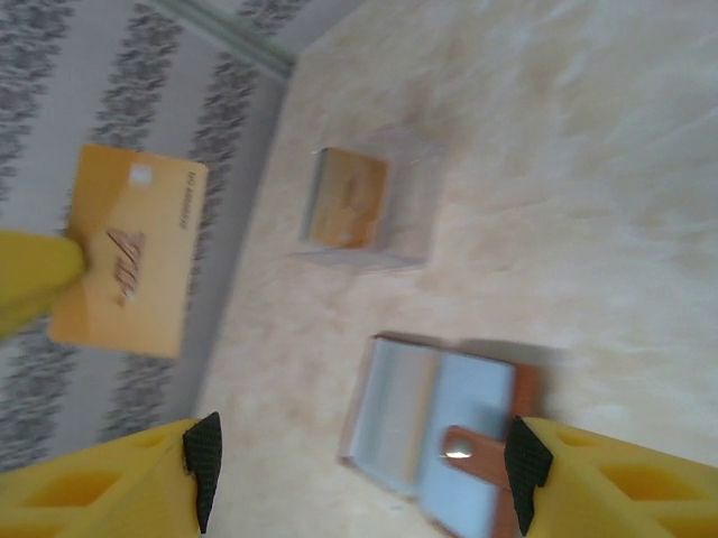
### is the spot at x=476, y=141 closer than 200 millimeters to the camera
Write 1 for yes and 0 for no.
0

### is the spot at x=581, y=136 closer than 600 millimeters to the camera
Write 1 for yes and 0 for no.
1

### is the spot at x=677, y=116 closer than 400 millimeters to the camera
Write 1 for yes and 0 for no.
1

